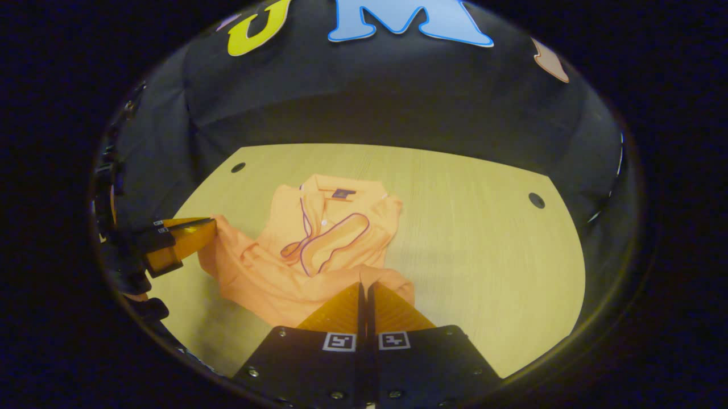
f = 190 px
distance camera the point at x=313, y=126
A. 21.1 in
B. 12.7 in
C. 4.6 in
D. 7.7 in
A
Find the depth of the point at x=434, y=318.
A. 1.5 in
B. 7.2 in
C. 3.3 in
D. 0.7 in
B
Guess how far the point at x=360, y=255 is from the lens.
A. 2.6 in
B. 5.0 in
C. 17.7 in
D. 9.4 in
D
